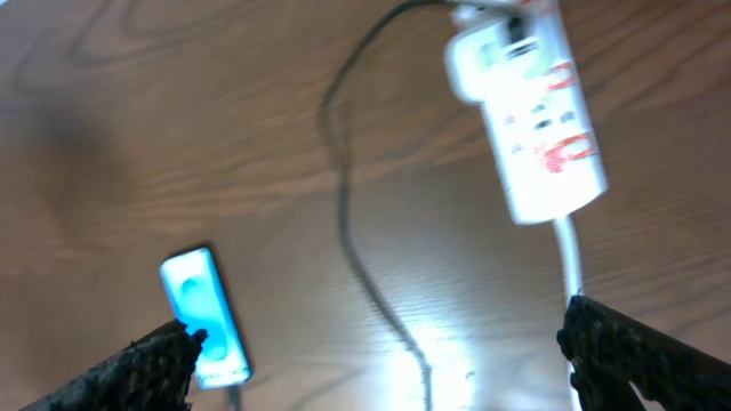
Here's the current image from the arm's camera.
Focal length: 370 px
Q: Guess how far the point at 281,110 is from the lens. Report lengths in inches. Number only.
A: 14.6
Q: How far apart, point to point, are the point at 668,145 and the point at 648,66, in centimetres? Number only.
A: 6.1
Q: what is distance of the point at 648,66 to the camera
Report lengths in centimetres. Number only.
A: 27.6
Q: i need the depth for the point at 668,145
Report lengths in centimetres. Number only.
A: 27.6
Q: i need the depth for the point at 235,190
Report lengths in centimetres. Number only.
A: 39.7
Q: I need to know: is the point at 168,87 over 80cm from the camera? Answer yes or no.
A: No.
